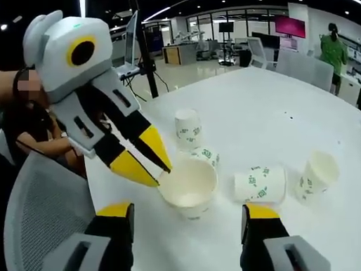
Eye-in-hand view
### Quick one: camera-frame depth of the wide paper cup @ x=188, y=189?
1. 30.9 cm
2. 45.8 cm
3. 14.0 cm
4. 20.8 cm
4

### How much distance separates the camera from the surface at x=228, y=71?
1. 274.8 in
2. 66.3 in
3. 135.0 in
3

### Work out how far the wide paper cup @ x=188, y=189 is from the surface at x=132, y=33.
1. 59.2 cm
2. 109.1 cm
1

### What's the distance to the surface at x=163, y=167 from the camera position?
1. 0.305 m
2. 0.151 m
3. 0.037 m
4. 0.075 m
2

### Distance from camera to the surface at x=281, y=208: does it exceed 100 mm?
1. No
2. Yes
2

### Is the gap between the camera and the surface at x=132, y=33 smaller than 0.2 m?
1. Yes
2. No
2

